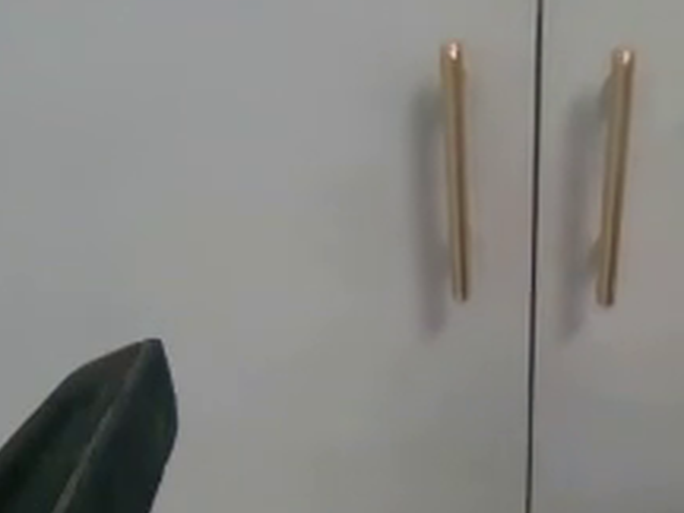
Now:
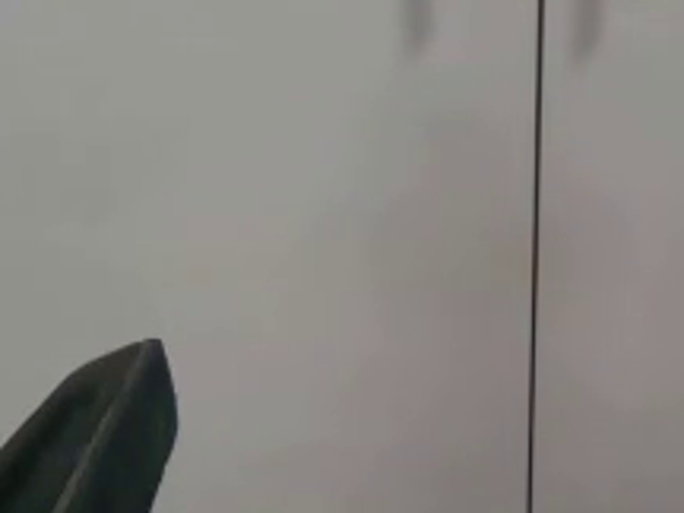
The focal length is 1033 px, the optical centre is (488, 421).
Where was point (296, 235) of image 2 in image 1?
[328, 455]
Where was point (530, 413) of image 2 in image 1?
out of view
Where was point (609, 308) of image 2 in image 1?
[591, 507]
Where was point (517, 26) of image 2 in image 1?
[513, 317]
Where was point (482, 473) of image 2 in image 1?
out of view
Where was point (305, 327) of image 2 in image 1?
out of view
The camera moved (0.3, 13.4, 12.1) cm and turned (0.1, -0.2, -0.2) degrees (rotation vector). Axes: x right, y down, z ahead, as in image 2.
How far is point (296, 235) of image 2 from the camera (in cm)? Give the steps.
Same point in image 1: (328, 455)
Lens distortion: small
Corrected for the turn = (328, 455) rotated by (-0.1, 0.2, 0.2) degrees = (332, 456)
Shift in y = 456 − 235 = 221 px
Pixels from centre = 456 − 421 = 35 px
Depth = (focal length × move down − pixels from centre × move ahead) / shift = (1033 × 13.4 − 35 × 12.1) / 221 = (13842.2 − 423.5) / 221 = 13418.7 / 221 = 60.7 cm
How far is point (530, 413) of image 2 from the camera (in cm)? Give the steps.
Same point in image 1: out of view, so can't triangulate
Depth by eye ≈ 69.8 cm
